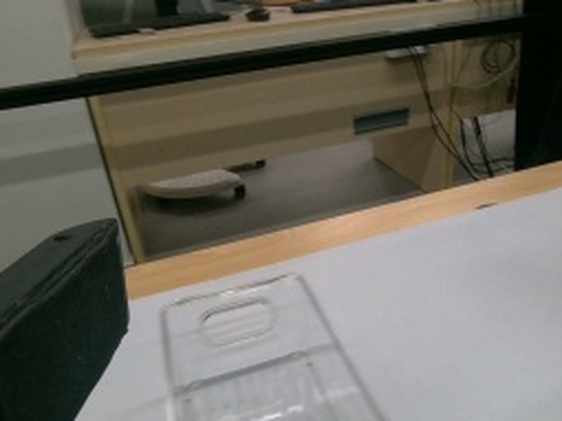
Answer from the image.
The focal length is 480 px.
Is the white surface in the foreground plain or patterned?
Plain
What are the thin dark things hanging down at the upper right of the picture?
Cables
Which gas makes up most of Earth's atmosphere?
Nitrogen
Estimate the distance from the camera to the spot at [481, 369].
0.34 m
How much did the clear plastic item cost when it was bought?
Can't tell from the photo
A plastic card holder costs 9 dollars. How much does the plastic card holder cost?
9 dollars
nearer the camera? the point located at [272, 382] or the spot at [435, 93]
the point located at [272, 382]
